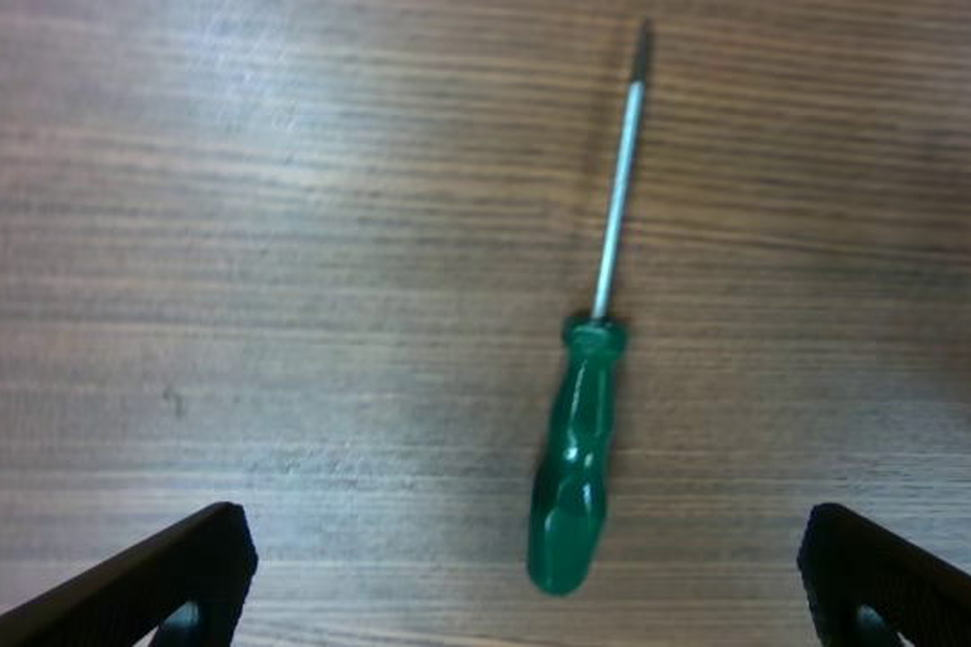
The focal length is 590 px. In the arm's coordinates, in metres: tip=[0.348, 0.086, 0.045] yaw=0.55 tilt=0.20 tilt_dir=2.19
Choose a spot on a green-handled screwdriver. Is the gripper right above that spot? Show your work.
Green-handled screwdriver: at (569, 500)
Going straight down, the gripper lands at: (531, 399)
Offset right in the picture ≈ 0.010 m
Offset up in the picture ≈ -0.019 m
Picture right, in the arm's axes = (cos(yaw), sin(yaw)) = (cos(0.55), sin(0.55)) = (0.853, 0.523)
Picture up, in the arm's axes = (-sin(yaw), cos(yaw)) = (-0.523, 0.853)
Move = offset right · picture right + offset up · picture up = 0.010 · (0.853, 0.523) + (-0.019) · (-0.523, 0.853) = (0.018, -0.011) m
Goal = tip + move = (0.348, 0.086) + (0.018, -0.011) = (0.366, 0.075) m
Distance to move = √(0.018² + (-0.011)²) = 0.021 m
Lined up (within 0.02 m)? 0.021 ≥ 0.02, so no
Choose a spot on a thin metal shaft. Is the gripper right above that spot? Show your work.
Thin metal shaft: at (632, 115)
Going straight down, the gripper lands at: (531, 399)
Offset right in the picture ≈ 0.021 m
Offset up in the picture ≈ 0.069 m
Picture right, in the arm's axes = (cos(yaw), sin(yaw)) = (cos(0.55), sin(0.55)) = (0.853, 0.523)
Picture up, in the arm's axes = (-sin(yaw), cos(yaw)) = (-0.523, 0.853)
Move = offset right · picture right + offset up · picture up = 0.021 · (0.853, 0.523) + 0.069 · (-0.523, 0.853) = (-0.018, 0.070) m
Goal = tip + move = (0.348, 0.086) + (-0.018, 0.070) = (0.330, 0.156) m
Distance to move = √((-0.018)² + 0.070²) = 0.072 m
Lined up (within 0.02 m)? 0.072 ≥ 0.02, so no
